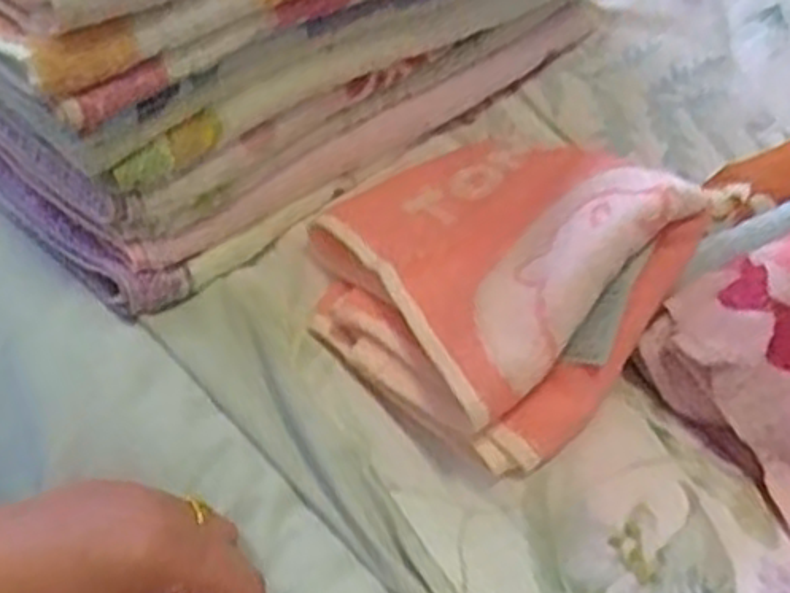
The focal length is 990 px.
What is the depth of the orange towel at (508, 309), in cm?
42.9
